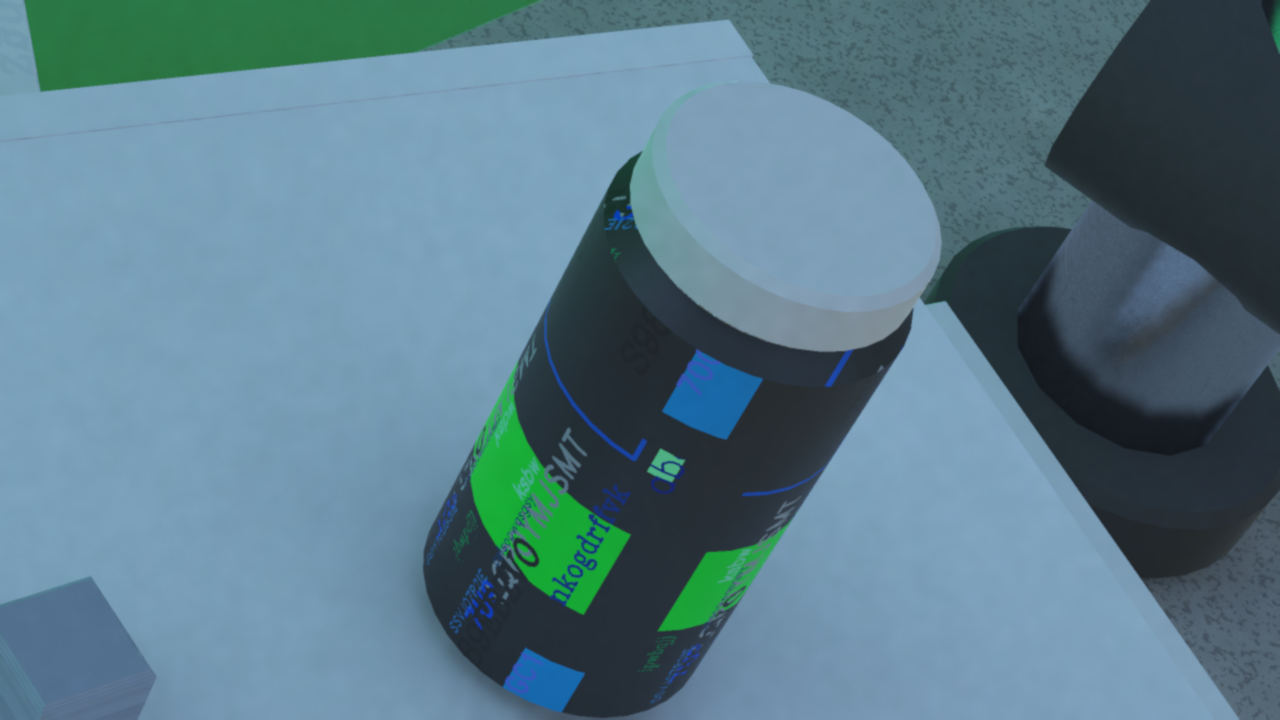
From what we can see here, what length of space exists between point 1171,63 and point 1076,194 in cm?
23.8

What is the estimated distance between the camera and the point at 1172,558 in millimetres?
1066

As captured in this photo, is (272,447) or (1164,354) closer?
(272,447)

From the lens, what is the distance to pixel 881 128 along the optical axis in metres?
1.190

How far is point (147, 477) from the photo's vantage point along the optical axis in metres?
0.656

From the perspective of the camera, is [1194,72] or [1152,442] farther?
[1152,442]

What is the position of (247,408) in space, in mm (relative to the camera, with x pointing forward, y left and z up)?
(680, 84, -10)

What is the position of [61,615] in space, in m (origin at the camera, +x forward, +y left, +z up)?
(0.592, 0.108, -0.048)

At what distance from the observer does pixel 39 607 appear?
59.1cm

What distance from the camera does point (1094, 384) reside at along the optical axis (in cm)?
105.2

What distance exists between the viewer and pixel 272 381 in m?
0.688

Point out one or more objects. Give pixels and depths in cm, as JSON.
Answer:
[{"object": "jar", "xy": [680, 397], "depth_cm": 58.4}]

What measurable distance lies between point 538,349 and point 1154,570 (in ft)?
1.643

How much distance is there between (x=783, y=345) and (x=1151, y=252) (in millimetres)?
464

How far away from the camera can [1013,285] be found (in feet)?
3.606

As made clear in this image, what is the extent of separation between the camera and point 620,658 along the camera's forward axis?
2.086 ft

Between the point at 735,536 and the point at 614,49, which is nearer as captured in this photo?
the point at 735,536

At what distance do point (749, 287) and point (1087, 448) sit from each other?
1.667ft
